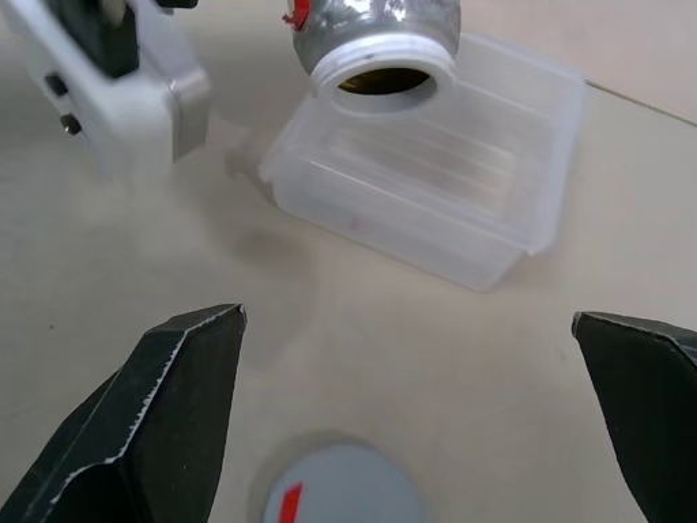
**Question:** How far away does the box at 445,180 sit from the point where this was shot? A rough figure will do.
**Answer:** 0.25 metres

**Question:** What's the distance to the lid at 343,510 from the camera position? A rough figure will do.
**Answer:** 0.17 metres

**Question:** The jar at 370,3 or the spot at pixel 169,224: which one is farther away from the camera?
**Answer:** the spot at pixel 169,224

